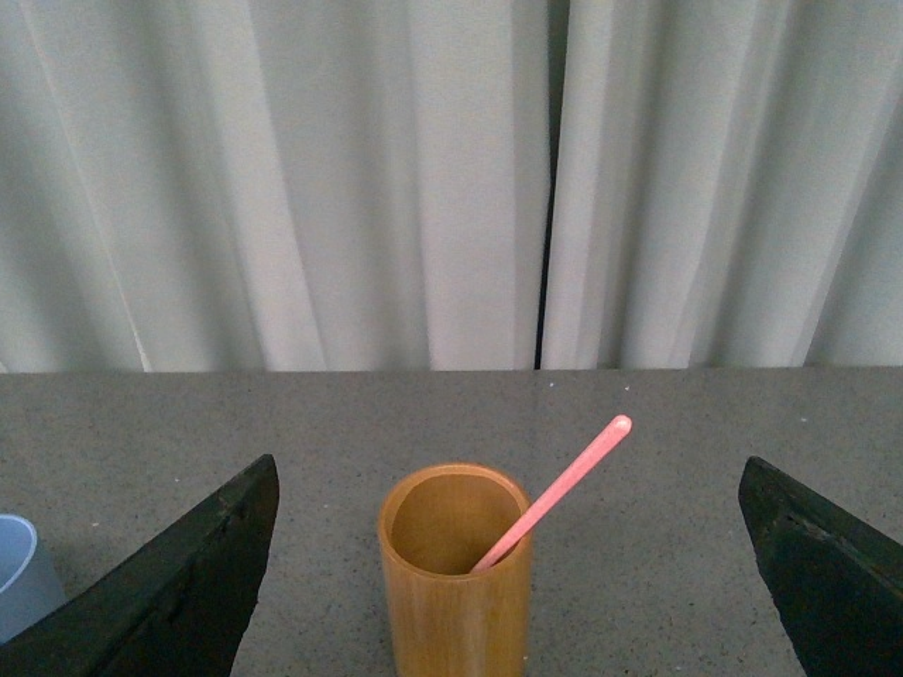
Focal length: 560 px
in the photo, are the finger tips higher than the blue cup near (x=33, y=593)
Yes.

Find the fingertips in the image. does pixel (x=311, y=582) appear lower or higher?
Pixel (x=311, y=582) is lower in the image.

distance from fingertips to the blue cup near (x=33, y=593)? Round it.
The gap is 35 cm.

